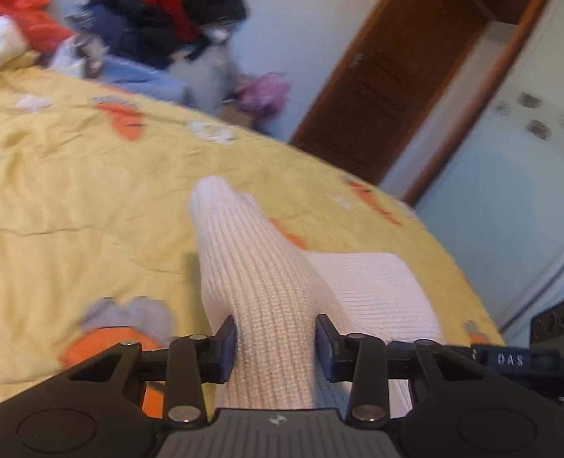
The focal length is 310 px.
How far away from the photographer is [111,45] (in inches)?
42.61

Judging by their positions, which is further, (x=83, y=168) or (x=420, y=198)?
(x=420, y=198)

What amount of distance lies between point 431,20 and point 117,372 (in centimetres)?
273.8

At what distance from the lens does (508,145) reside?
1.055m

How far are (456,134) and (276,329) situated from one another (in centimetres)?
151.1

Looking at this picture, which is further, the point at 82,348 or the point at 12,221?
the point at 12,221

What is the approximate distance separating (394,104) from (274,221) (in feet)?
7.439

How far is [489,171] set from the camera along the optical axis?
3.694ft

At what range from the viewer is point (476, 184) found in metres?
1.182

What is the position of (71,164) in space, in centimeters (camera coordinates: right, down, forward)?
(-24.4, -7.8, 30.2)

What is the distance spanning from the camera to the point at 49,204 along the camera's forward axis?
0.245m

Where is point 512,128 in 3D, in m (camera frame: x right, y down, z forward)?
(0.992, -0.449, 1.044)

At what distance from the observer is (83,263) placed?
0.739 feet

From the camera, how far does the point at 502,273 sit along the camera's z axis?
0.935 meters

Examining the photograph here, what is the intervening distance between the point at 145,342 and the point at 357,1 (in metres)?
2.439

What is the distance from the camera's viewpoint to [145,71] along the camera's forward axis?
664mm

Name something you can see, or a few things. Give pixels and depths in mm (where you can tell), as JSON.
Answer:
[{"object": "yellow bedspread", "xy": [51, 202], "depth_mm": 247}, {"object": "cream ribbed knit sweater", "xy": [265, 286]}, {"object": "wooden door", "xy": [398, 71], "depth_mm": 2106}]

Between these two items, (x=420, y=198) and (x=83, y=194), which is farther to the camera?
(x=420, y=198)
